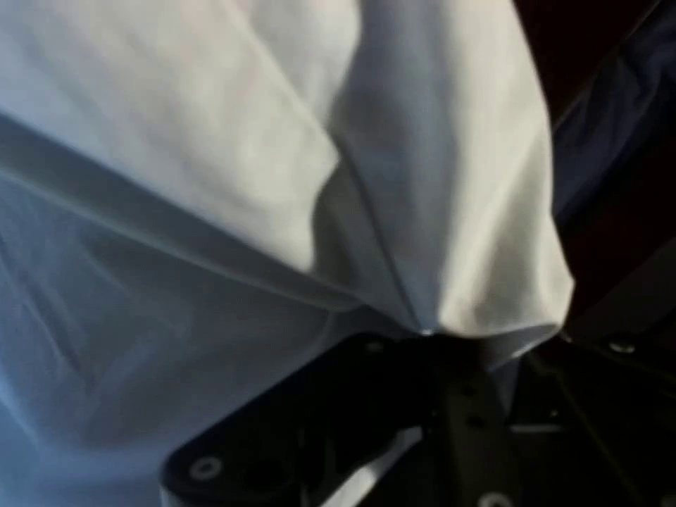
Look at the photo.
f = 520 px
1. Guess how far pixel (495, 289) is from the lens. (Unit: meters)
Roughly 0.134 m.
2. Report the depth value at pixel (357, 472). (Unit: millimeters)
115 mm, roughly.
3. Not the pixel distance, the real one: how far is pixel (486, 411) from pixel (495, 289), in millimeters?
Roughly 50 mm.
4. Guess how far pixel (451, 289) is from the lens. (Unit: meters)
Roughly 0.129 m from the viewpoint.
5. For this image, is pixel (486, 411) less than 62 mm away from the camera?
no
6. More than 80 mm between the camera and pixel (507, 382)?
yes
